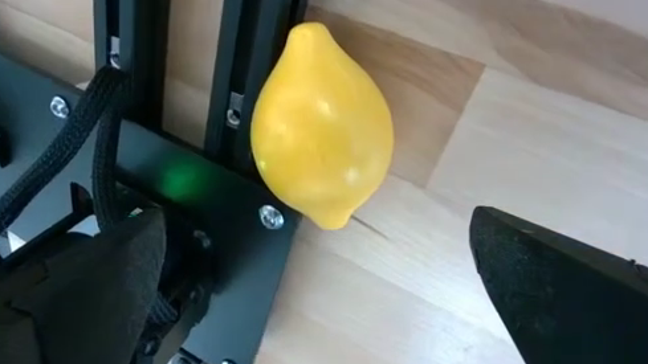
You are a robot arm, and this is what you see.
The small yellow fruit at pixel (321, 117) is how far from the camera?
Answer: The distance from the camera to the small yellow fruit at pixel (321, 117) is 12.4 cm.
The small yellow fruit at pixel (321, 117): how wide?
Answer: A gripper closing on the small yellow fruit at pixel (321, 117) needs an opening of about 4.8 cm.
